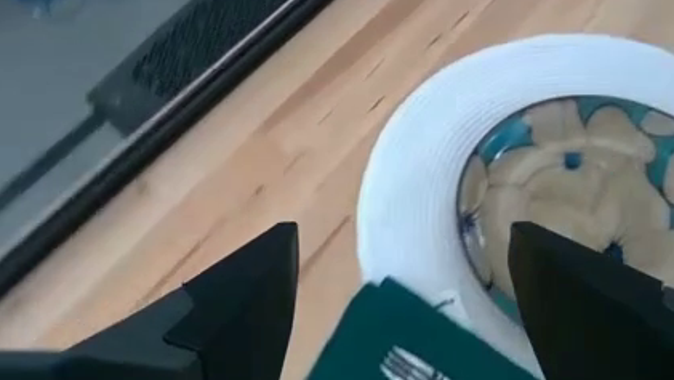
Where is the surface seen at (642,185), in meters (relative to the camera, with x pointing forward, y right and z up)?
(0.392, 0.238, 0.004)

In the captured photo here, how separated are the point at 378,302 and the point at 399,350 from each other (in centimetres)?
3.7

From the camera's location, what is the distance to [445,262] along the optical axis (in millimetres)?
399

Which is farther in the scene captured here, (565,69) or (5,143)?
(5,143)

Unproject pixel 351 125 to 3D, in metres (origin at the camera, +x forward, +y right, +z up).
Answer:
(0.474, 0.014, 0.059)

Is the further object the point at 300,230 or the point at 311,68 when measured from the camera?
the point at 311,68

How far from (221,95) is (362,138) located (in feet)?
0.496

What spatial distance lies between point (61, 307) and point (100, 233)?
0.066 meters

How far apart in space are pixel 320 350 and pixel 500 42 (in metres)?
0.329

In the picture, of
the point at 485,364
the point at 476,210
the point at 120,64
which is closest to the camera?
the point at 485,364

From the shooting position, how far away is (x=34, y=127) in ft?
5.357

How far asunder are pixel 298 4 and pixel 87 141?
4.093ft

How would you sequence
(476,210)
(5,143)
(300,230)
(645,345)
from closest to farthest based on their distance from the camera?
(645,345), (476,210), (300,230), (5,143)

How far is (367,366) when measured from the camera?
14.41 inches

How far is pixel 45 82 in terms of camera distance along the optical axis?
1.717 meters

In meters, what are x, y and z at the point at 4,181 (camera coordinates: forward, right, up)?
(1.548, -0.972, 0.025)

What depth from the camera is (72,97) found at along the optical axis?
1.665 meters

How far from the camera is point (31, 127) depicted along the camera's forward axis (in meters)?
1.634

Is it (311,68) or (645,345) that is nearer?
(645,345)

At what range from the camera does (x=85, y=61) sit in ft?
5.677

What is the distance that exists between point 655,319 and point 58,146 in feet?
5.749

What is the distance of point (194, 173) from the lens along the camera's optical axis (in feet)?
1.564

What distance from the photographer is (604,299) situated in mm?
72
